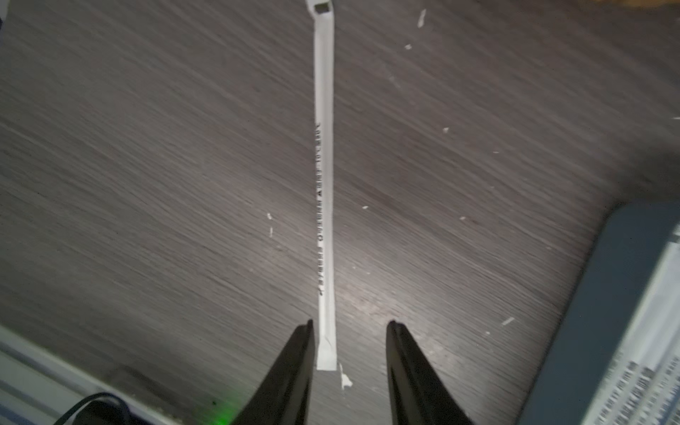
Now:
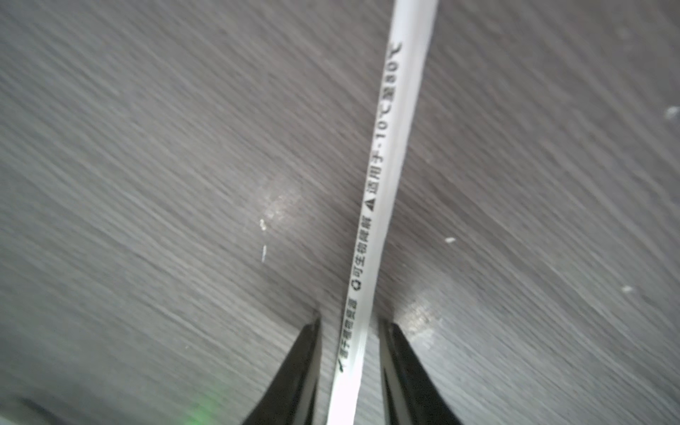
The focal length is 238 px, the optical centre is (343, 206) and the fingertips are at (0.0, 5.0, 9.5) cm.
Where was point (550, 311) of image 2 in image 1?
[428, 238]
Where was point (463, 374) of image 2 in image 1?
[393, 289]
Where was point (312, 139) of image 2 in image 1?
[289, 168]
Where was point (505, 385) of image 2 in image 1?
[420, 292]
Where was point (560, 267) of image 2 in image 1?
[424, 212]
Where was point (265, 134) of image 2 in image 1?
[267, 170]
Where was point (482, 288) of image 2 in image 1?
[389, 231]
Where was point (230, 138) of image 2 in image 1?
[250, 175]
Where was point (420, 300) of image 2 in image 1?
[359, 246]
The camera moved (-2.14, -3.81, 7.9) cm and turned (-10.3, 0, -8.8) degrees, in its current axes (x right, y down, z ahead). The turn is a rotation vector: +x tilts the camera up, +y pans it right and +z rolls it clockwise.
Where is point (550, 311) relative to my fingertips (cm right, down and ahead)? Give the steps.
In image 1: (428, 238)
Lens distortion: small
Corrected for the turn = (428, 238) rotated by (10.3, 0, 8.8) degrees = (424, 208)
Disparity in x = 424 - 550 = -126 px
Pixels from centre = 424 - 343 = 81 px
Depth = (focal length * move right - pixels from centre * move ahead) / disparity = (238 * (-2.14) - 81 * 7.9) / (-126) = (-509.32 - 639.9) / (-126) = -1149.22 / (-126) = 9.1 cm
Right of the camera: about 7.9 cm
Down from the camera: about 3.8 cm
Offset = (right, down, depth) - fingertips = (7.9, 3.8, 9.1) - (0.0, 5.0, 9.5) = (7.9, -1.2, -0.4) cm
Would the fingertips close on that exact spot? no
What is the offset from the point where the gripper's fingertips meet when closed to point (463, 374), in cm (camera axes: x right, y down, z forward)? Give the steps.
In image 1: (393, 289)
Lens distortion: small
Corrected for the turn = (393, 289) rotated by (10.3, 0, 8.8) degrees = (381, 250)
Disparity in y = 250 - 374 = -124 px
Pixels from centre = 250 - 206 = 44 px
Depth = (focal length * move down - pixels from centre * move ahead) / disparity = (238 * (-3.81) - 44 * 7.9) / (-124) = (-906.78 - 347.6) / (-124) = -1254.38 / (-124) = 10.1 cm
Right of the camera: about 5.0 cm
Down from the camera: about 6.7 cm
Offset = (right, down, depth) - fingertips = (5.0, 6.7, 10.1) - (0.0, 5.0, 9.5) = (5.0, 1.7, 0.6) cm
Would the fingertips close on that exact spot? no
